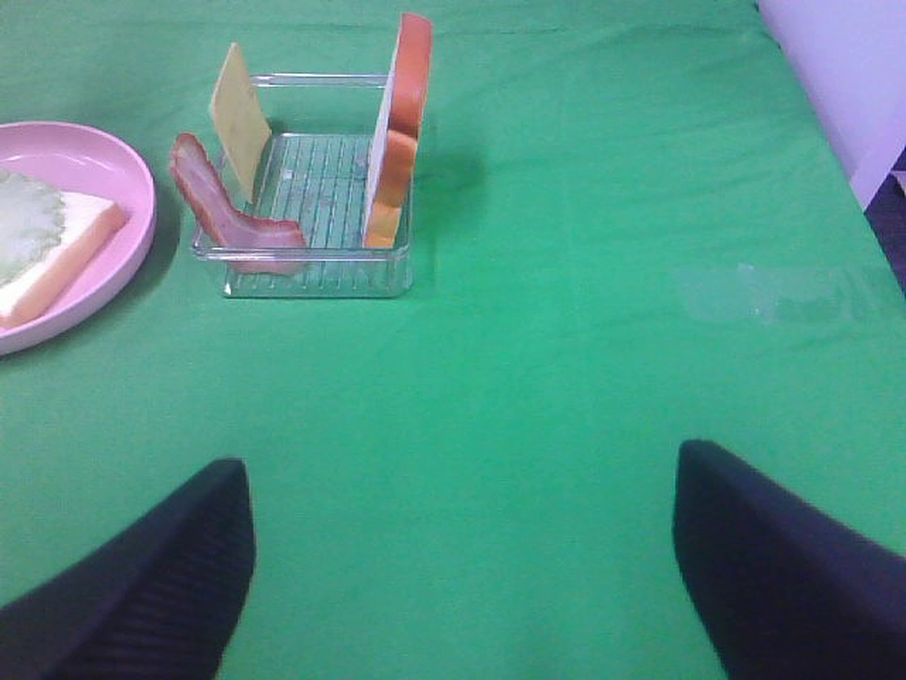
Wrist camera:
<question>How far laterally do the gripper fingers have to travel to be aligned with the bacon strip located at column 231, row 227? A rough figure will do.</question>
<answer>14 centimeters left</answer>
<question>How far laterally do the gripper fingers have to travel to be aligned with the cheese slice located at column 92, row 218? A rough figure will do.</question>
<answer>23 centimeters left</answer>
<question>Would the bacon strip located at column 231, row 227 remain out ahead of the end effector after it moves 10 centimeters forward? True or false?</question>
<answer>true</answer>
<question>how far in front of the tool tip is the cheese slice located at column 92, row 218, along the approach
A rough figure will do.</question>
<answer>around 37 centimeters</answer>
